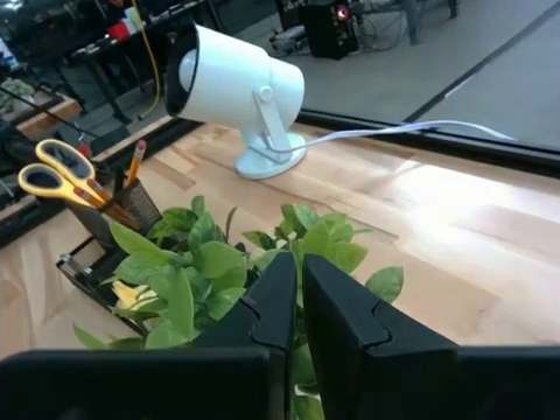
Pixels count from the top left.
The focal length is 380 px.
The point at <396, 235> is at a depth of 349 mm.
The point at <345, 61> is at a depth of 3308 mm.
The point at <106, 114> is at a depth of 3613 mm.
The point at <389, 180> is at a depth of 415 mm.
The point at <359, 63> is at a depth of 3138 mm.
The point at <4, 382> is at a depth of 33 mm.
